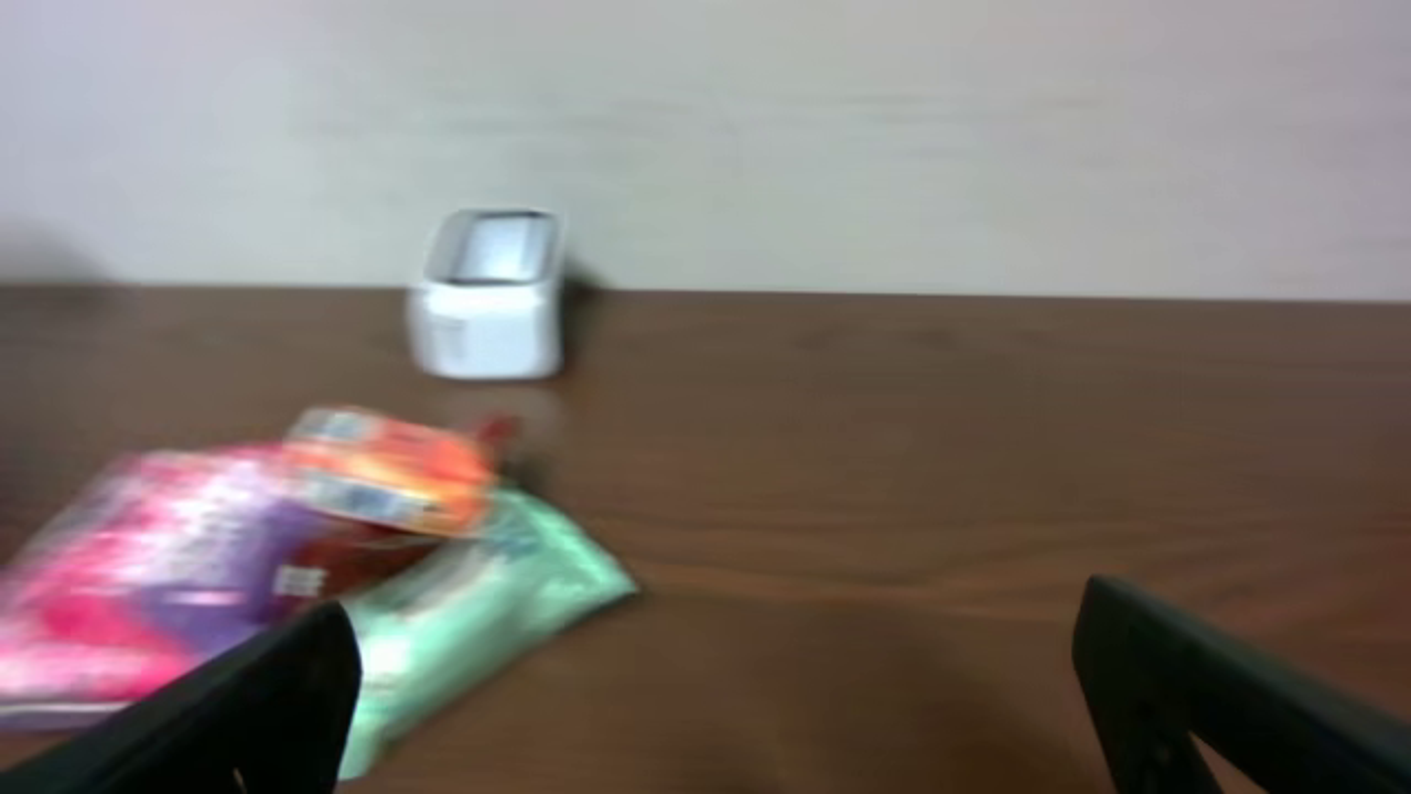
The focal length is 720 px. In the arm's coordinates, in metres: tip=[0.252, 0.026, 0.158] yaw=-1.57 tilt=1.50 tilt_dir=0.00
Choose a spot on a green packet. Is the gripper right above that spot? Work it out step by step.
Green packet: pixel (477, 607)
Going straight down, the gripper lands: below the image
Gap right in the image ≈ -0.090 m
Gap up in the image ≈ 0.132 m
Image right, in the arm's axes = (cos(yaw), sin(yaw)) = (cos(-1.57), sin(-1.57)) = (0.001, -1.000)
Image up, in the arm's axes = (-sin(yaw), cos(yaw)) = (1.000, 0.001)
Move = gap right × image right + gap up × image up = -0.090 × (0.001, -1.000) + 0.132 × (1.000, 0.001) = (0.132, 0.090) m
Target = tip + move = (0.252, 0.026) + (0.132, 0.090) = (0.384, 0.116) m
Length of the move = √(0.132² + 0.090²) = 0.160 m
Lined up (within 0.02 m)? 0.160 ≥ 0.02, so no
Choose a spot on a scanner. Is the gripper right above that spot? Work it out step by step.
Scanner: pixel (490, 292)
Going straight down, the gripper lands: below the image
Gap right in the image ≈ -0.140 m
Gap up in the image ≈ 0.371 m
Image right, in the arm's axes = (cos(yaw), sin(yaw)) = (cos(-1.57), sin(-1.57)) = (0.001, -1.000)
Image up, in the arm's axes = (-sin(yaw), cos(yaw)) = (1.000, 0.001)
Move = gap right × image right + gap up × image up = -0.140 × (0.001, -1.000) + 0.371 × (1.000, 0.001) = (0.371, 0.140) m
Target = tip + move = (0.252, 0.026) + (0.371, 0.140) = (0.623, 0.166) m
Length of the move = √(0.371² + 0.140²) = 0.397 m
Lined up (within 0.02 m)? 0.397 ≥ 0.02, so no
